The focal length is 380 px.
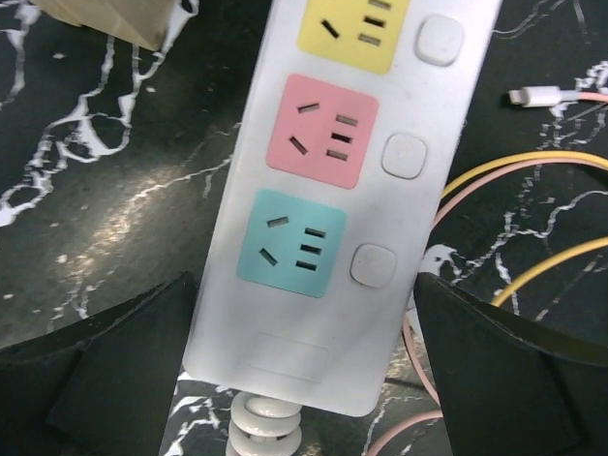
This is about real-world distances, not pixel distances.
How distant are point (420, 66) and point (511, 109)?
0.210ft

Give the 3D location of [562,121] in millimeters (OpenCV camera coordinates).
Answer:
(116, -48, 168)

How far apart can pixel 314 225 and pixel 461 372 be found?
2.48 inches

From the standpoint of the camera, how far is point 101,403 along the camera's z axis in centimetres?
8.2

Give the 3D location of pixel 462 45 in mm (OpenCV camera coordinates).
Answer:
(55, -63, 130)

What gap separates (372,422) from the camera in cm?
17.9

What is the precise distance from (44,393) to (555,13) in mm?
220

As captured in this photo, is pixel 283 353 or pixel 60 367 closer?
pixel 60 367

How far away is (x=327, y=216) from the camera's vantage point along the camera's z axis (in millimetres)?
129

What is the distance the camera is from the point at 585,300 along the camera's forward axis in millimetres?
177

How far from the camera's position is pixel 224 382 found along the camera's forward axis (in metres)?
0.13

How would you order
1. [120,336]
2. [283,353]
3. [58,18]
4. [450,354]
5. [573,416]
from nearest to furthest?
[573,416] → [120,336] → [450,354] → [283,353] → [58,18]

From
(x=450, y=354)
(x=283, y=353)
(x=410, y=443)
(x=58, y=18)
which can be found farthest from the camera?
(x=410, y=443)

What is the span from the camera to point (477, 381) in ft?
0.31

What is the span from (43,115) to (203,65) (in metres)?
0.07

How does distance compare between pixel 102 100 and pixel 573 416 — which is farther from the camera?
pixel 102 100

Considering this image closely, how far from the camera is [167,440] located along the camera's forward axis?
7.00 inches

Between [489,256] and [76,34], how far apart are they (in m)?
0.20

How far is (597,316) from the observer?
17.8cm

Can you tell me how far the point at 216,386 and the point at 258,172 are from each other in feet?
0.35

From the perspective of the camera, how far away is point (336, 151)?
0.13 metres

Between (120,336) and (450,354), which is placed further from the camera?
(450,354)

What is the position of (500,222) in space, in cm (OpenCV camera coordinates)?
(9.0, -0.3, 17.1)
